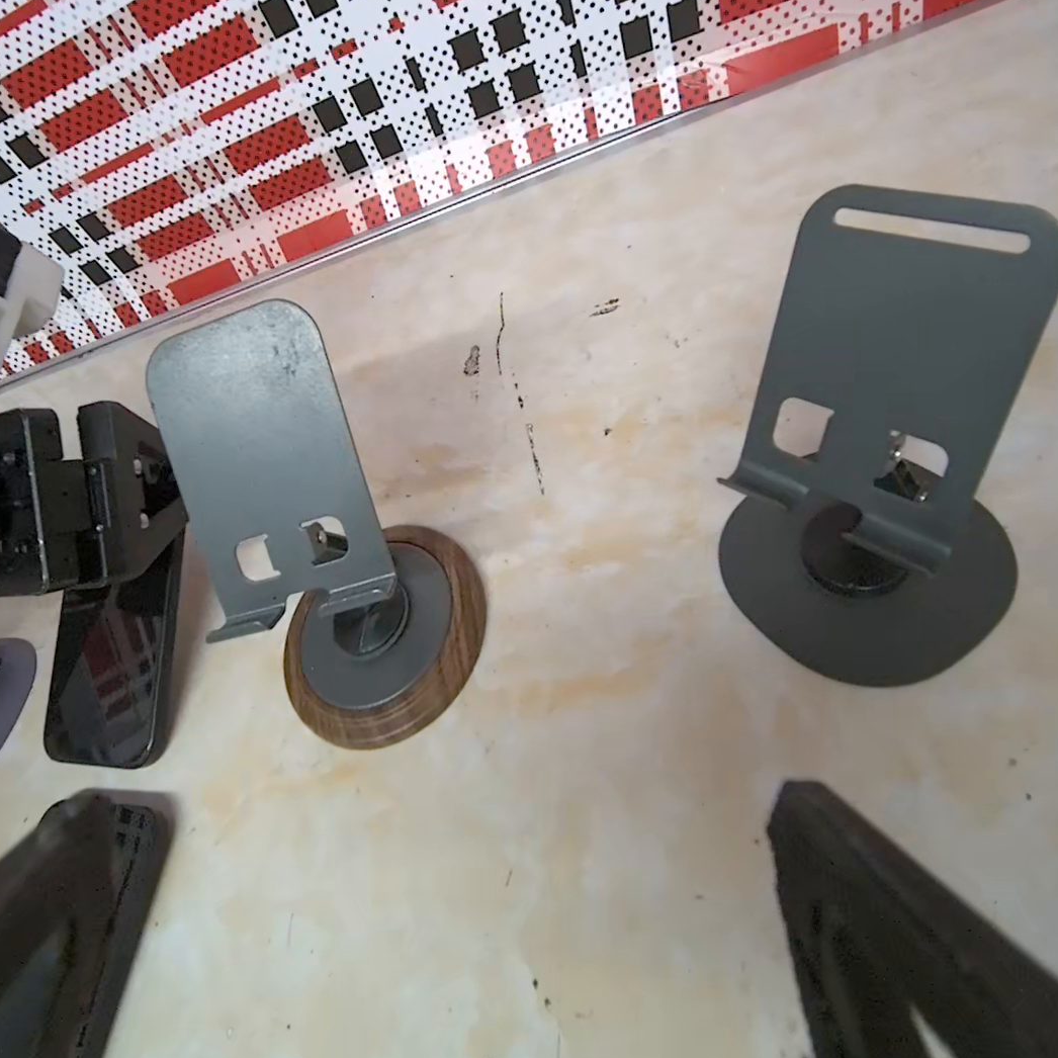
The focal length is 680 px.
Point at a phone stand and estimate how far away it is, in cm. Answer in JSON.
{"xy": [913, 342], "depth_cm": 16.9}
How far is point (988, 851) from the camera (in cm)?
17.8
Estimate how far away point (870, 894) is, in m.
0.074
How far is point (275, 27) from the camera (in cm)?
46.0
